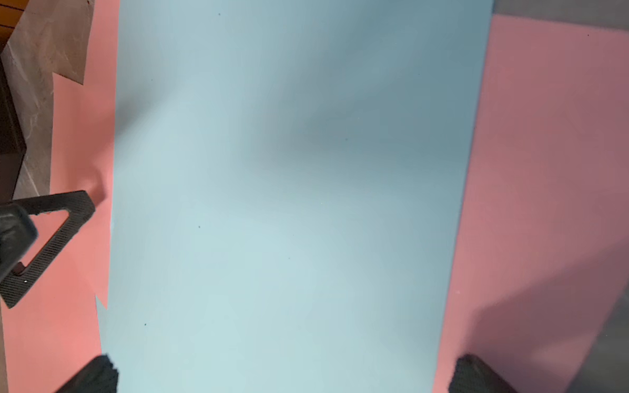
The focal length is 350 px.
Query: For this image, determine the depth of the spot at pixel (27, 81).
Result: 317 millimeters.
Query: How distant is the spot at pixel (501, 80) from the spot at pixel (410, 110)?
Result: 25 millimeters.
Query: If I'm looking through this camera, how far away is the spot at pixel (509, 42)?
Result: 96 millimeters.
Query: For this image, determine the depth of the spot at pixel (586, 53).
Result: 88 millimeters.
Query: Which one is less deep in the scene, the spot at pixel (501, 80) or the spot at pixel (266, 172)?
Result: The spot at pixel (501, 80).
Query: nearer the camera? the spot at pixel (319, 253) or the spot at pixel (410, 110)
Result: The spot at pixel (410, 110).
Query: Estimate, in the real 3D scene, the distance from the spot at pixel (319, 253) to the spot at pixel (586, 53).
Result: 95 millimeters.
Query: how far the spot at pixel (266, 172) from the spot at pixel (27, 81)
Result: 326 millimeters.
